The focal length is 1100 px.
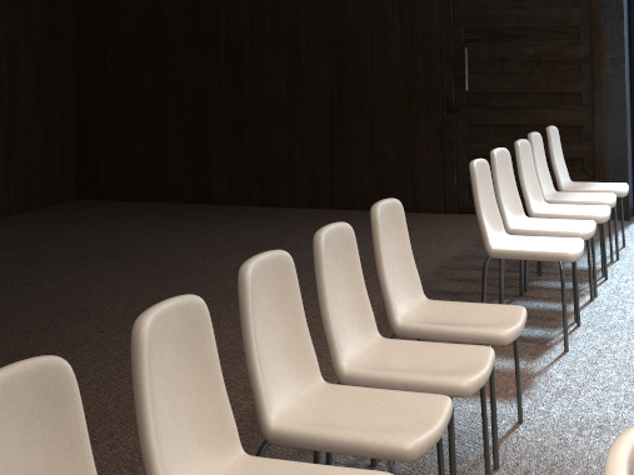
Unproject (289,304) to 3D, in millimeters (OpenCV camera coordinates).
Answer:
(-85, 197, 3444)

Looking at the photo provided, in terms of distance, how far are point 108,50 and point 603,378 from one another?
7160 millimetres

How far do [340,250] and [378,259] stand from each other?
1.15 ft

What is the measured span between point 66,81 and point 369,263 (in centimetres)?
463

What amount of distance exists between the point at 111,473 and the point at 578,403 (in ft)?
6.40

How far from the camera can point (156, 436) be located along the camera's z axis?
8.54ft

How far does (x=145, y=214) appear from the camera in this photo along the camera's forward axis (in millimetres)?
10243

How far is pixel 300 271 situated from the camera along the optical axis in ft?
24.8

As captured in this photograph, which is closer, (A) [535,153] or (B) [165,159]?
(A) [535,153]

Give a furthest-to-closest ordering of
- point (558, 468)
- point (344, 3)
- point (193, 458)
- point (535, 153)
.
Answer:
point (344, 3) → point (535, 153) → point (558, 468) → point (193, 458)

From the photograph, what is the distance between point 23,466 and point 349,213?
26.0 ft

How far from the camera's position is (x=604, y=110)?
365 inches

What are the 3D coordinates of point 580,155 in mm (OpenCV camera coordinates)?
(2250, -699, 9444)

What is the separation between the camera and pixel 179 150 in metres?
10.8

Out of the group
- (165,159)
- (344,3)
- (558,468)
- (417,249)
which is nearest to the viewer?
(558,468)

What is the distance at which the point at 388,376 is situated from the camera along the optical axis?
142 inches

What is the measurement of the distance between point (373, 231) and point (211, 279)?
329 cm

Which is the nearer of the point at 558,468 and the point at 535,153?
the point at 558,468

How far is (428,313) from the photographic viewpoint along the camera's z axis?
14.6 ft

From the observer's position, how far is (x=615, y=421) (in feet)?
15.1

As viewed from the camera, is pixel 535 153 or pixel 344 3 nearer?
pixel 535 153

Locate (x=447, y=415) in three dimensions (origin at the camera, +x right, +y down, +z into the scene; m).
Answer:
(0.37, 0.49, 3.27)

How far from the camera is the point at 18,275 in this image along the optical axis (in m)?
7.60
